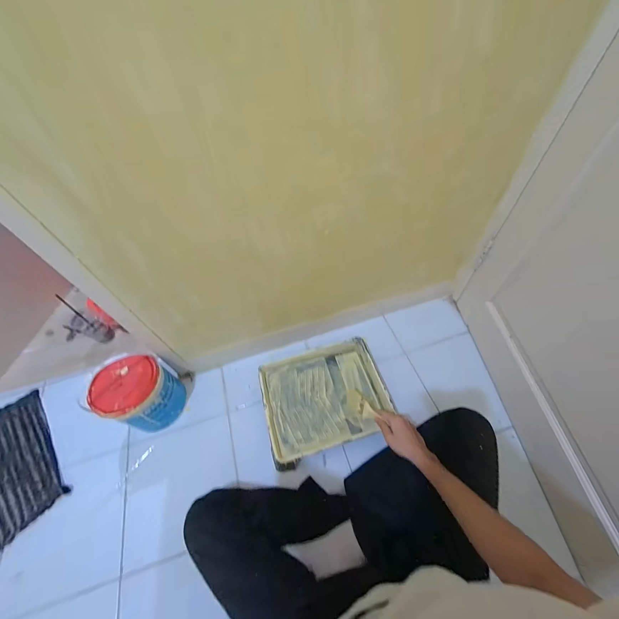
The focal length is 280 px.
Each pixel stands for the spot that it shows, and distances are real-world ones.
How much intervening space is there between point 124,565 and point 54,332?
2.673 ft

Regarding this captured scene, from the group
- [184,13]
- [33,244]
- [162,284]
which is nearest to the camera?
[184,13]

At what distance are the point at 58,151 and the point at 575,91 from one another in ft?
2.834

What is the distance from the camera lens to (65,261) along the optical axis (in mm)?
503

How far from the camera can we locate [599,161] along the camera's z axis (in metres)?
0.480

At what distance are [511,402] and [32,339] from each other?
61.83 inches

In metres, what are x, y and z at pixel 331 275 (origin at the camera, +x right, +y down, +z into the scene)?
(0.055, -0.087, 0.709)

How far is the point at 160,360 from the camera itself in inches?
32.40

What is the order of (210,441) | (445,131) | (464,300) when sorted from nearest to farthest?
1. (445,131)
2. (210,441)
3. (464,300)

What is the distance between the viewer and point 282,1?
1.098ft

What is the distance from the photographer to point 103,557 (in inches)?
26.62

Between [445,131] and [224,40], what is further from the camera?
[445,131]

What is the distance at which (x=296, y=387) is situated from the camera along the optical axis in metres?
0.842

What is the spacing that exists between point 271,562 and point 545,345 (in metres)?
0.768

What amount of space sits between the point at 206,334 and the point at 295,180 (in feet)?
1.609

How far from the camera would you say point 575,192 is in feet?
1.731

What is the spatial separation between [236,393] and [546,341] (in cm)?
82.7

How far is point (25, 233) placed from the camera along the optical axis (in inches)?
17.81

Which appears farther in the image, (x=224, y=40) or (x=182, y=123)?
(x=182, y=123)

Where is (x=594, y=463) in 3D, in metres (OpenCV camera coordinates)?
(0.551, 0.297, 0.540)

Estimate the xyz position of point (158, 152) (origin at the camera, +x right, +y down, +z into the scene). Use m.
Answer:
(-0.228, -0.238, 0.423)

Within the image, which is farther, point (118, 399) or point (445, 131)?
point (118, 399)

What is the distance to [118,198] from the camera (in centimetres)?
46.4
